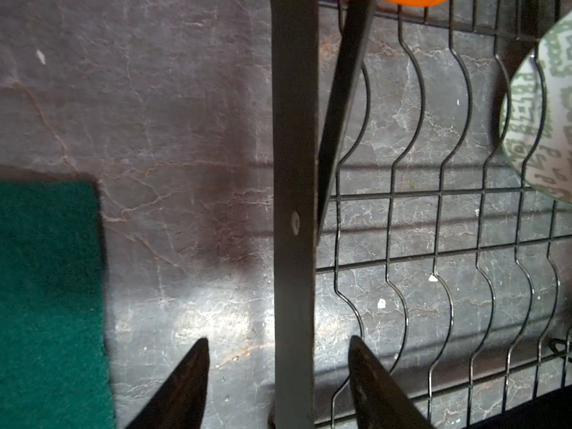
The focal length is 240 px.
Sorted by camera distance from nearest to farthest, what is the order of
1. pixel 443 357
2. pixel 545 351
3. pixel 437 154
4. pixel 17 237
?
pixel 17 237 → pixel 437 154 → pixel 443 357 → pixel 545 351

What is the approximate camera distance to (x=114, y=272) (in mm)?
125

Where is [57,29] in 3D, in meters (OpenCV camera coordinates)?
(-0.106, -0.080, 0.108)

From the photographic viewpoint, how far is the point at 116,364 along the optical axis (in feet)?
0.426

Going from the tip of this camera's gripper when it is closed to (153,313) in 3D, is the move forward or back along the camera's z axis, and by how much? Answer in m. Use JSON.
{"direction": "forward", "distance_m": 0.038}

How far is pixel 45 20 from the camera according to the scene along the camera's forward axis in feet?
0.348

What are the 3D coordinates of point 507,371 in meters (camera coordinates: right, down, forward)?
(0.194, 0.129, 0.219)

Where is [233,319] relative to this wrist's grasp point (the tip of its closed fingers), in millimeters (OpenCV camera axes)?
(-28, 9, 52)

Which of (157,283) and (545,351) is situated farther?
(545,351)

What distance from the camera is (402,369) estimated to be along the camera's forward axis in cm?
18.8

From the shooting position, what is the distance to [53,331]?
0.371 feet

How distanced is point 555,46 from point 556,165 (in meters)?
0.071

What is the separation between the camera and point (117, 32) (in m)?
0.115

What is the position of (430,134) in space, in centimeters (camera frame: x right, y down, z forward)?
(10.0, -5.2, 17.1)

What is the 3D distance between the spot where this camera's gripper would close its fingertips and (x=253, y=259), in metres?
0.060

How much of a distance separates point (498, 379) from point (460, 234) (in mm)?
136

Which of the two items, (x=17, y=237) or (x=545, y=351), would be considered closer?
(x=17, y=237)

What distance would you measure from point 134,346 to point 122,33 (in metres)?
0.152

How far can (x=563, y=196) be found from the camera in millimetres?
168

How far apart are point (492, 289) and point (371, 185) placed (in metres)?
0.142

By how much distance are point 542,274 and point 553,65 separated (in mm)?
161

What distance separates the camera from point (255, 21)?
132mm

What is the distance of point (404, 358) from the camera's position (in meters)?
0.187

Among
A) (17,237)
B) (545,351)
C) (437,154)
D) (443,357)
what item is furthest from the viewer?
(545,351)

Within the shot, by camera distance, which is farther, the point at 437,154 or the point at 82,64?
the point at 437,154

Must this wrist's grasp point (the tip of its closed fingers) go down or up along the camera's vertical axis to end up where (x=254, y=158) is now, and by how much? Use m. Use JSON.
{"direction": "up", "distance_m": 0.081}

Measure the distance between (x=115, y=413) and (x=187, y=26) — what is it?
0.655 feet
